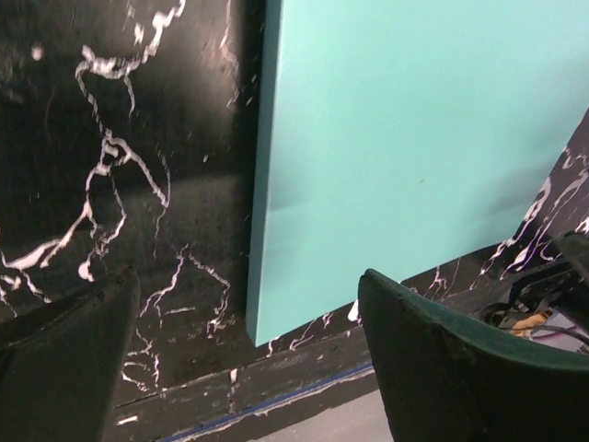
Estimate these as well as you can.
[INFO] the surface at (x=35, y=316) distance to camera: 8.7 centimetres
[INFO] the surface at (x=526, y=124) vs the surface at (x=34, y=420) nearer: The surface at (x=34, y=420)
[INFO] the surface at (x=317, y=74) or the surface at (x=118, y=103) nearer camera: The surface at (x=118, y=103)
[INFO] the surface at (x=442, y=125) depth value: 21.2 centimetres
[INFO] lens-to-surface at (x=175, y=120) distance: 14.8 centimetres
